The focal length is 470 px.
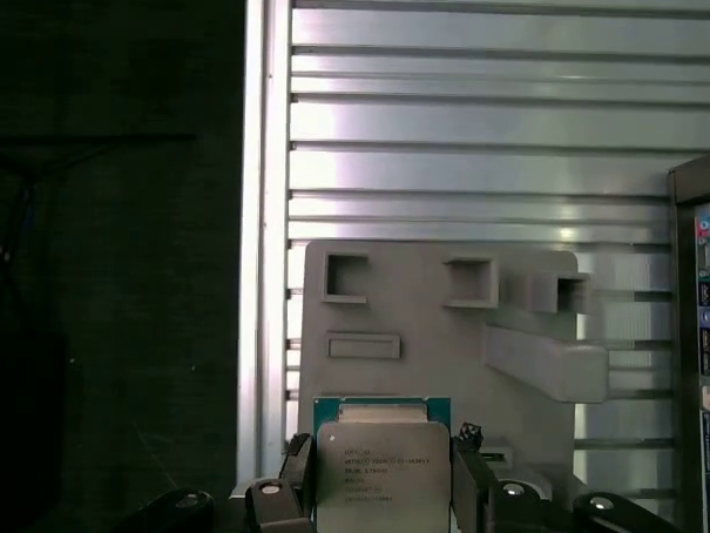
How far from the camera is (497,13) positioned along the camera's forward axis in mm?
386

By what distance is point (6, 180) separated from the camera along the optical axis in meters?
1.12

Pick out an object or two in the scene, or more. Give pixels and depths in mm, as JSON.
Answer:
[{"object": "grey fixture", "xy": [448, 336], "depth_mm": 364}, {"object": "cpu", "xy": [380, 473], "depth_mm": 146}]

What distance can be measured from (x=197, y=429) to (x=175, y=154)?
69.9 cm

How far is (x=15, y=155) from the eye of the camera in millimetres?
1120

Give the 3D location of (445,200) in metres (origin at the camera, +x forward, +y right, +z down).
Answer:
(0.378, 0.073, -0.054)

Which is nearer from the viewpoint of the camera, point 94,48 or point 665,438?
point 665,438

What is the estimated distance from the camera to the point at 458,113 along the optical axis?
0.38 m

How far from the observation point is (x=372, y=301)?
0.36m

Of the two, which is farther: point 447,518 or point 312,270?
point 312,270

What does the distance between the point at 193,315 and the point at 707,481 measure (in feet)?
3.49

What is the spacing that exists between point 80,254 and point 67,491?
0.60 m

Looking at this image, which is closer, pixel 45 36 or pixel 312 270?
pixel 312 270

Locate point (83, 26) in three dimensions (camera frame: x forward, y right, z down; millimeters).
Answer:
(1203, -708, -627)

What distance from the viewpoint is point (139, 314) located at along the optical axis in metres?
1.17

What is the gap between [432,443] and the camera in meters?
0.15

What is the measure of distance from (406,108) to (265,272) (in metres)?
0.18

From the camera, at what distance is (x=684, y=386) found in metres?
0.36
